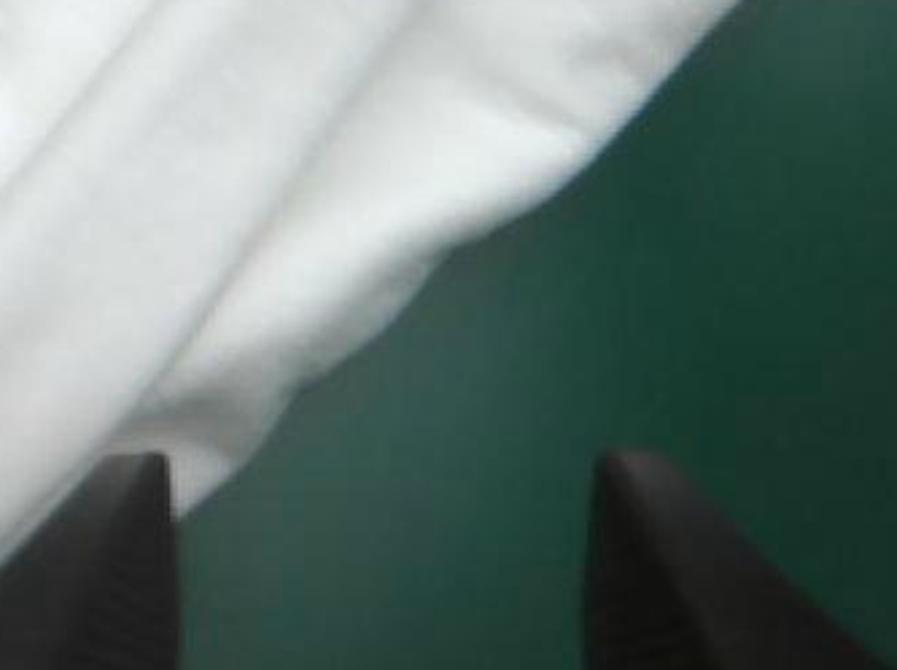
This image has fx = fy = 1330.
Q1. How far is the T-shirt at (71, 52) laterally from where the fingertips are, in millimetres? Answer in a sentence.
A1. Compared with the fingertips, the T-shirt at (71, 52) sits off to the side by 58 millimetres to the left.

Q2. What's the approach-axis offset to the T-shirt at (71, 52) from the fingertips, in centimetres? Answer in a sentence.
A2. Depth-wise, along the approach, the T-shirt at (71, 52) lies in front of the fingers by 14.2 centimetres.

